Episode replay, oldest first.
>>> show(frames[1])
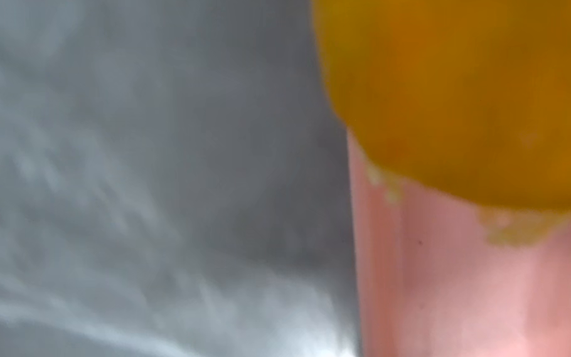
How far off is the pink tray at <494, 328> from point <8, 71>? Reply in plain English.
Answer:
Just about 120mm.
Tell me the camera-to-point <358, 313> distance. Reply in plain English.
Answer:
That's 102mm.
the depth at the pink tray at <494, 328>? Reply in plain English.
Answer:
The depth is 91mm.
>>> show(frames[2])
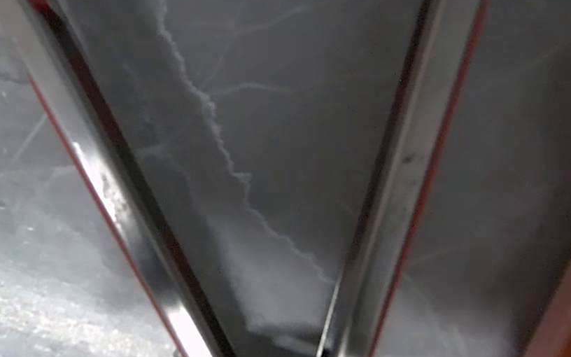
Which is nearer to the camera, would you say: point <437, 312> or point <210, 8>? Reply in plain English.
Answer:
Point <210, 8> sits closer.
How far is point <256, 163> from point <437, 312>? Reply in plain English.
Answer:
Around 60mm.
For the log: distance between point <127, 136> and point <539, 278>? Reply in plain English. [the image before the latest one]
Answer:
~97mm
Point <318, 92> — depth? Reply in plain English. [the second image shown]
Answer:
Depth: 114mm.
